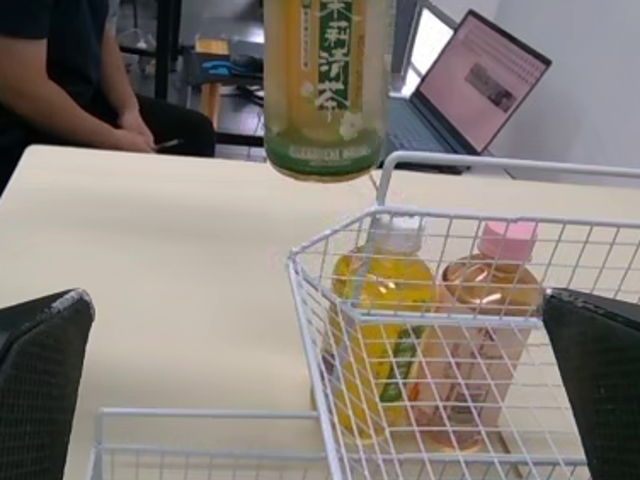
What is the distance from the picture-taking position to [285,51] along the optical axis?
0.905ft

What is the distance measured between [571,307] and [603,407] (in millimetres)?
15

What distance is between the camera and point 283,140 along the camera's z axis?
0.297 metres

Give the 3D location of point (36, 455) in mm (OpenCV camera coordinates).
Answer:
(-33, 25, 74)

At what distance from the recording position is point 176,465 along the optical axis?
1.244ft

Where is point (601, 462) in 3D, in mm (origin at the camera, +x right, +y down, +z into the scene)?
(37, 29, 89)

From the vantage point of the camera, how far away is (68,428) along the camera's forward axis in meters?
0.087

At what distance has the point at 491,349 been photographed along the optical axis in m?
0.367

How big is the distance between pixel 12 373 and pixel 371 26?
23.3 cm

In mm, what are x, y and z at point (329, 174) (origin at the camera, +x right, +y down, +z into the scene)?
(4, -30, 303)

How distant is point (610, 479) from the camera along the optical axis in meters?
0.087

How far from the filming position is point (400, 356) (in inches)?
14.23

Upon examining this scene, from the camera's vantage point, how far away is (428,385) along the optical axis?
1.222 ft

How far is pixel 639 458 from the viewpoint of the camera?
8.1 centimetres

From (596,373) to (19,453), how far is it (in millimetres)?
72

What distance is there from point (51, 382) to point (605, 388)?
70mm
